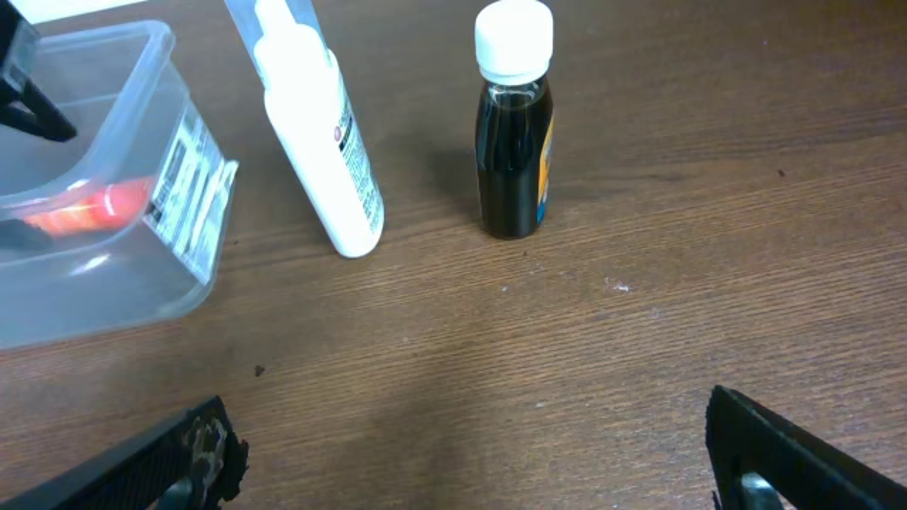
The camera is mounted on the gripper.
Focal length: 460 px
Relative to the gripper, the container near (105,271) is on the left.
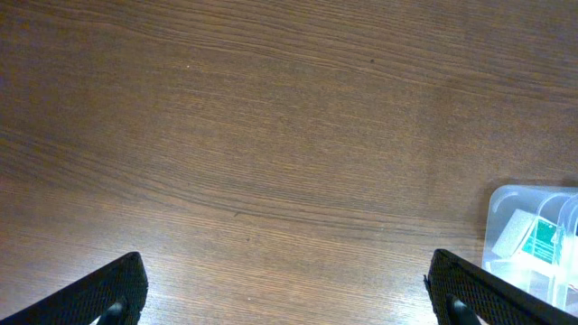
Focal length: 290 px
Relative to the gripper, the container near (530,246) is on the right.
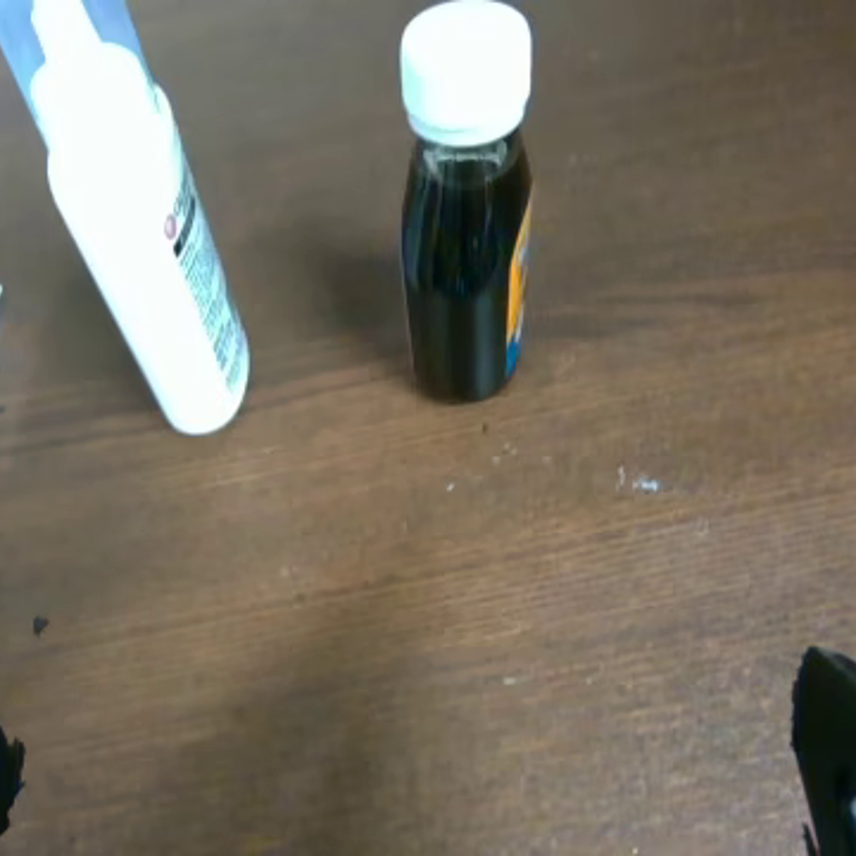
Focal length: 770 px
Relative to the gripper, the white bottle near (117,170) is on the left.
